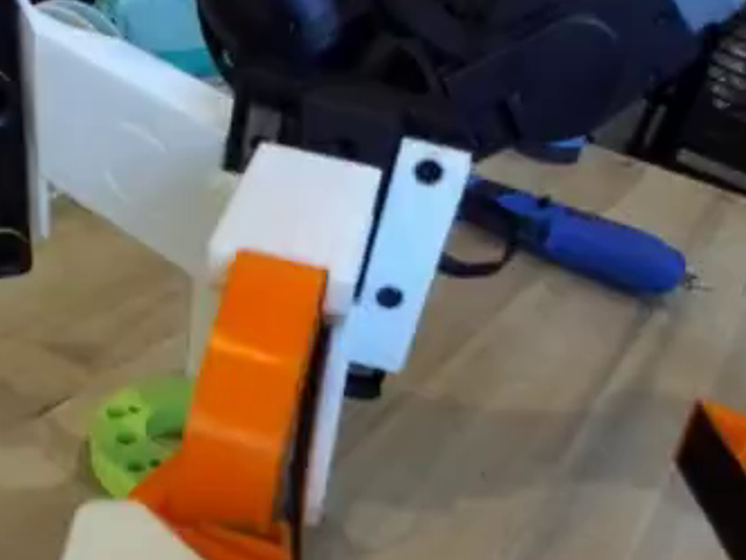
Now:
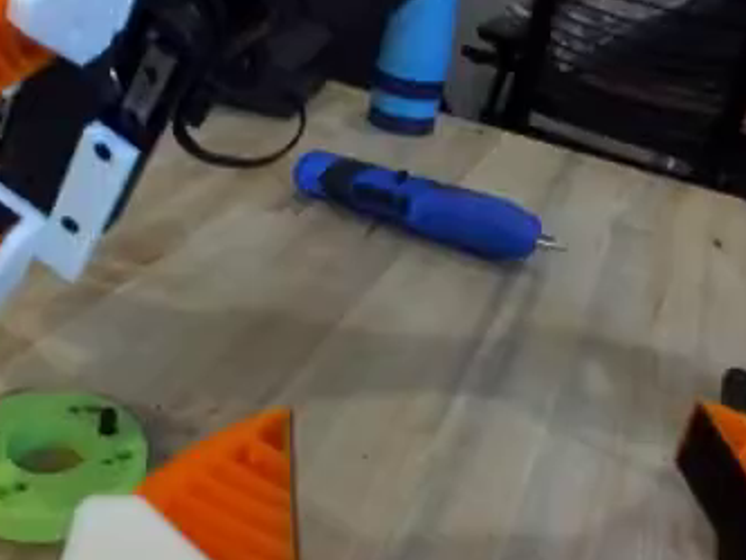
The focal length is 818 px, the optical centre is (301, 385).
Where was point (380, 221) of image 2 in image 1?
[517, 245]
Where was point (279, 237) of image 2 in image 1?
hidden
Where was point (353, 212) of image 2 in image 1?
[490, 234]
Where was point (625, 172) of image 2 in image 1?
out of view
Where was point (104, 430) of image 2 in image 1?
hidden
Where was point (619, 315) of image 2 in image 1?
out of view
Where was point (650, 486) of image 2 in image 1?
out of view
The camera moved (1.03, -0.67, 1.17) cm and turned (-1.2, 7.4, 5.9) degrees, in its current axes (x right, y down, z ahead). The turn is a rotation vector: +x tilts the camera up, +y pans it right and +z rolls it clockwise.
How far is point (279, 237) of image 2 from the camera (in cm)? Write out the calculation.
In image 1: hidden, so can't triangulate
Depth by eye: about 64.1 cm
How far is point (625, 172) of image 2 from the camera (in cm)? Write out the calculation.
In image 1: out of view, so can't triangulate
Depth by eye: about 89.5 cm
